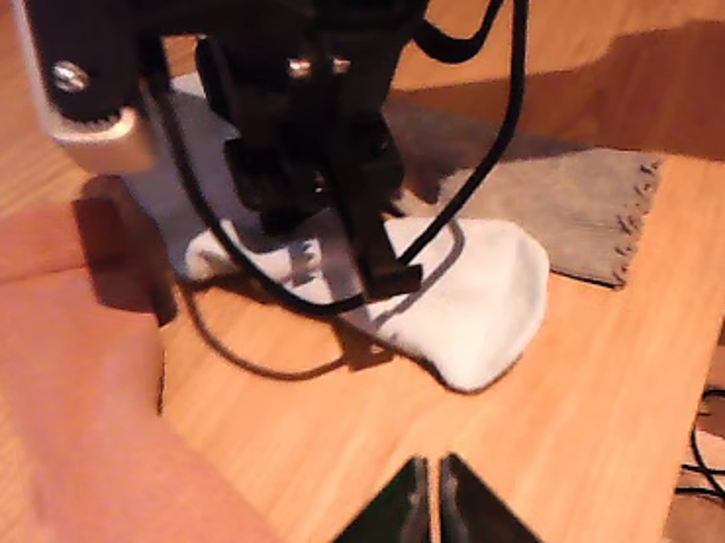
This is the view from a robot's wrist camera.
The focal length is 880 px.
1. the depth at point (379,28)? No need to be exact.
0.26 metres
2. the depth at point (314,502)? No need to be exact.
0.30 metres
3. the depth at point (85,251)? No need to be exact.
0.36 metres
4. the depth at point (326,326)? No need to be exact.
0.35 metres
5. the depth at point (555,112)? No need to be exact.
0.45 metres
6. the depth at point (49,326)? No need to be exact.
0.32 metres
